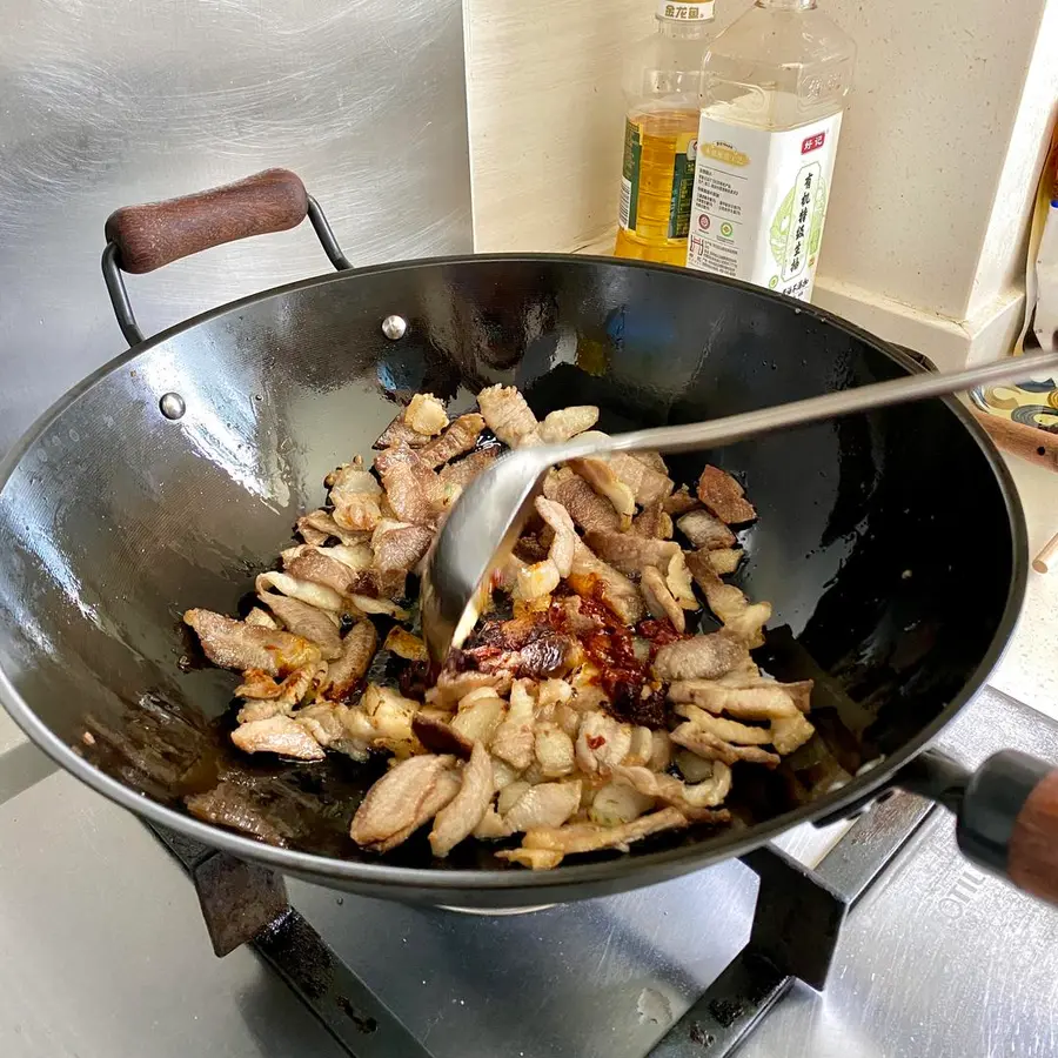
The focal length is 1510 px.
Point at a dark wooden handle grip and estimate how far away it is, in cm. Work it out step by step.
Position in the image: (207, 219)
Opposite edges: (108, 240), (303, 193)
Size in pixels = sqrt((303 - 108)**2 + (240 - 193)**2) = 201 px
True size ~ 9.0 cm
Depth = focal length * true size / size in pixels = 1510 * 9.0 / 201 = 67.6 cm
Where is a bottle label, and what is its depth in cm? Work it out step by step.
Position in the image: (762, 201)
Opposite edges: (748, 281), (774, 133)
Size in pixels = sqrt((774 - 748)**2 + (281 - 133)**2) = 150 px
True size ~ 8.1 cm
Depth = focal length * true size / size in pixels = 1510 * 8.1 / 150 = 81.5 cm
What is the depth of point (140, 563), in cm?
67.2
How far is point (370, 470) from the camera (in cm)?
77.0
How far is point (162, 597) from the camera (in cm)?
67.4
